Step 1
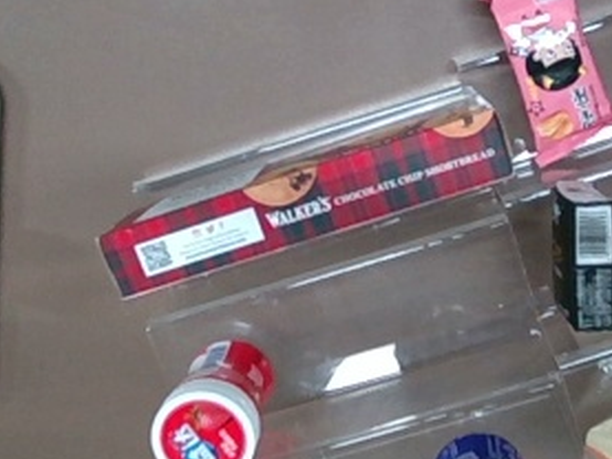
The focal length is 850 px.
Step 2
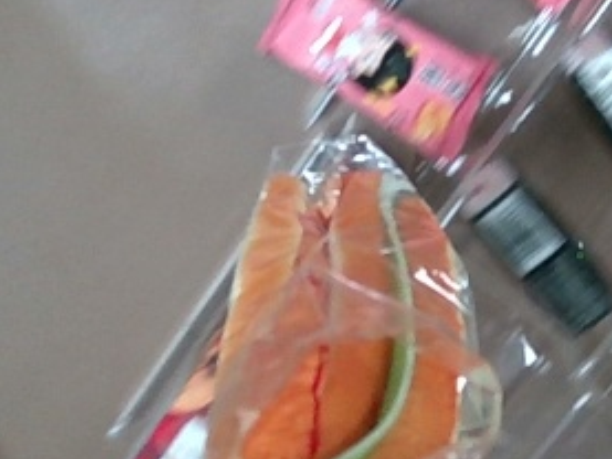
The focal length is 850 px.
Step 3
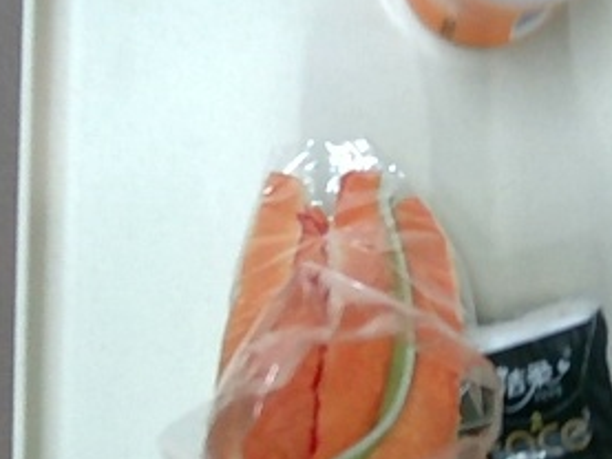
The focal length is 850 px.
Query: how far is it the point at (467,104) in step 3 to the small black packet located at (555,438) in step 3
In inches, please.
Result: 3.9 inches
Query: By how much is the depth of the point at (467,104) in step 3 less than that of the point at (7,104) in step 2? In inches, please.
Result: 10.3 inches
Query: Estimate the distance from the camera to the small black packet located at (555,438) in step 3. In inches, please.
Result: 8.9 inches
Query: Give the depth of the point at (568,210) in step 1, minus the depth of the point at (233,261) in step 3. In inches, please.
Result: 7.0 inches
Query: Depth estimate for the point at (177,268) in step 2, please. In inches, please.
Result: 20.8 inches
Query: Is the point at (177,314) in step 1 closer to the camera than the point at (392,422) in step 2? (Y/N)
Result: N
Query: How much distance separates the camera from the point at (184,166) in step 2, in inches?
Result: 20.1 inches
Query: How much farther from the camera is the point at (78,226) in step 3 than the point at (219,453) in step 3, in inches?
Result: 5.0 inches
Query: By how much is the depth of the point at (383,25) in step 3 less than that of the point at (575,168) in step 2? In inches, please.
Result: 8.6 inches
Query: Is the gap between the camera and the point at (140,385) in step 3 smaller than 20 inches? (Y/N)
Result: Y
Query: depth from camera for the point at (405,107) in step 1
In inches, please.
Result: 22.4 inches
